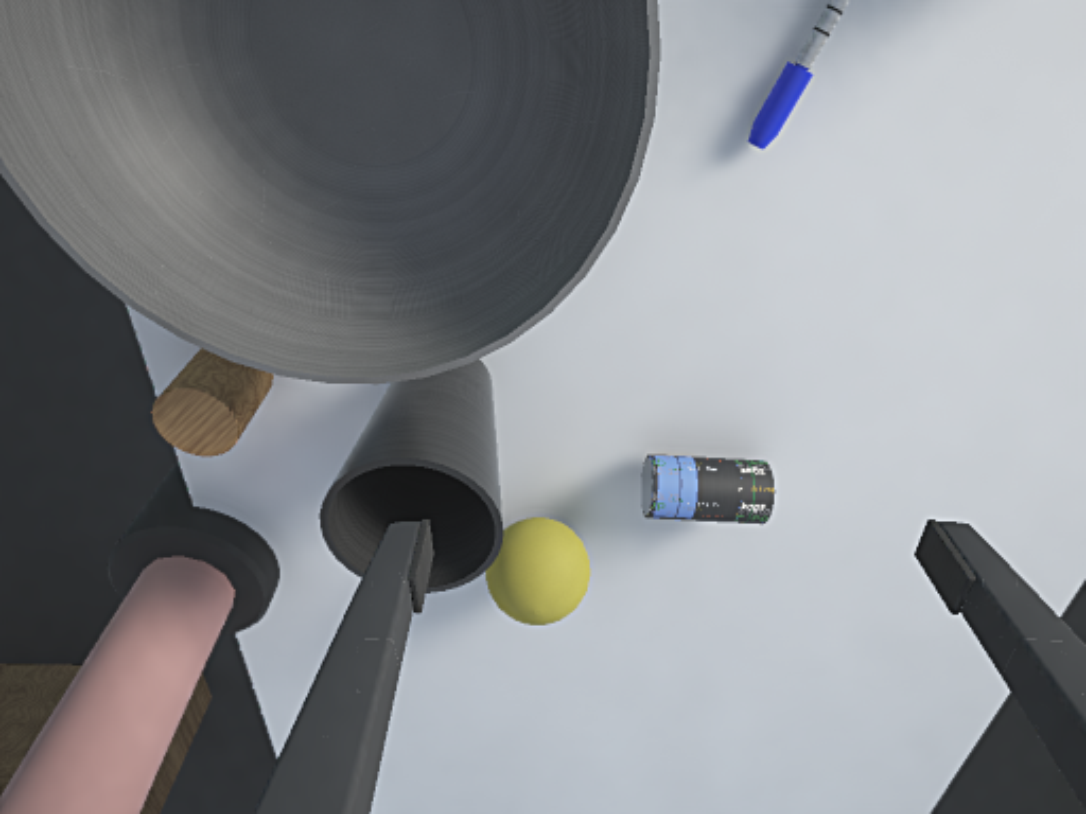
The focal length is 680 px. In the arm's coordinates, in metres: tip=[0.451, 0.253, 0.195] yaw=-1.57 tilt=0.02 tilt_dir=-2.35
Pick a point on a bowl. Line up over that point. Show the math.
Bowl: at (331, 166)
Where the gripper would land: (607, 244)
Gap right in the picture ≈ -0.113 m
Gap up in the picture ≈ 0.036 m
Picture right, in the arm's axes = (cos(yaw), sin(yaw)) = (cos(-1.57), sin(-1.57)) = (0.001, -1.000)
Picture up, in the arm's axes = (-sin(yaw), cos(yaw)) = (1.000, 0.001)
Move = gap right × picture right + gap up × picture up = -0.113 × (0.001, -1.000) + 0.036 × (1.000, 0.001) = (0.036, 0.113) m
New position = tip + move = (0.451, 0.253) + (0.036, 0.113) = (0.487, 0.366) m
Distance to move = √(0.036² + 0.113²) = 0.119 m
Already lined up (within 0.02 m)? 0.119 ≥ 0.02, so no
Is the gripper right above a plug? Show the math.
Plug: at (794, 79)
Where the gripper would land: (607, 244)
Gap right in the picture ≈ 0.065 m
Gap up in the picture ≈ 0.067 m
Picture right, in the arm's axes = (cos(yaw), sin(yaw)) = (cos(-1.57), sin(-1.57)) = (0.001, -1.000)
Picture up, in the arm's axes = (-sin(yaw), cos(yaw)) = (1.000, 0.001)
Move = gap right × picture right + gap up × picture up = 0.065 × (0.001, -1.000) + 0.067 × (1.000, 0.001) = (0.067, -0.065) m
New position = tip + move = (0.451, 0.253) + (0.067, -0.065) = (0.518, 0.188) m
Distance to move = √(0.067² + (-0.065)²) = 0.093 m
Lined up (within 0.02 m)? 0.093 ≥ 0.02, so no
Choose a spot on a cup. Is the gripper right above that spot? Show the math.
Cup: at (431, 437)
Where the gripper would land: (607, 244)
Gap right in the picture ≈ -0.070 m
Gap up in the picture ≈ -0.040 m
Picture right, in the arm's axes = (cos(yaw), sin(yaw)) = (cos(-1.57), sin(-1.57)) = (0.001, -1.000)
Picture up, in the arm's axes = (-sin(yaw), cos(yaw)) = (1.000, 0.001)
Move = gap right × picture right + gap up × picture up = -0.070 × (0.001, -1.000) + (-0.040) × (1.000, 0.001) = (-0.040, 0.070) m
New position = tip + move = (0.451, 0.253) + (-0.040, 0.070) = (0.411, 0.323) m
Distance to move = √((-0.040)² + 0.070²) = 0.081 m
Lined up (within 0.02 m)? 0.081 ≥ 0.02, so no
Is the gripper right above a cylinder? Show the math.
Cylinder: at (211, 403)
Where the gripper would land: (607, 244)
Gap right in the picture ≈ -0.170 m
Gap up in the picture ≈ -0.052 m
Picture right, in the arm's axes = (cos(yaw), sin(yaw)) = (cos(-1.57), sin(-1.57)) = (0.001, -1.000)
Picture up, in the arm's axes = (-sin(yaw), cos(yaw)) = (1.000, 0.001)
Move = gap right × picture right + gap up × picture up = -0.170 × (0.001, -1.000) + (-0.052) × (1.000, 0.001) = (-0.052, 0.170) m
New position = tip + move = (0.451, 0.253) + (-0.052, 0.170) = (0.399, 0.423) m
Distance to move = √((-0.052)² + 0.170²) = 0.178 m
Lined up (within 0.02 m)? 0.178 ≥ 0.02, so no
